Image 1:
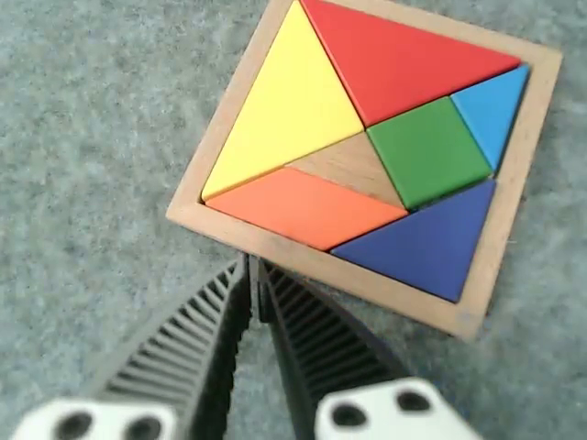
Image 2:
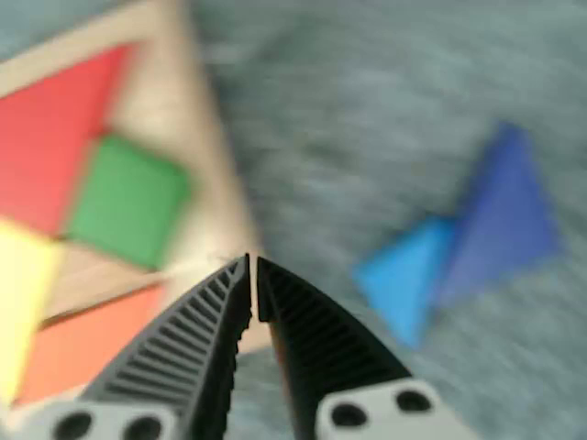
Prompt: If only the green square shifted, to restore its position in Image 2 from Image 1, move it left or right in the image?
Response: left

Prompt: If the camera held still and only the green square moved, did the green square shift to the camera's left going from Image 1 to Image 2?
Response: yes

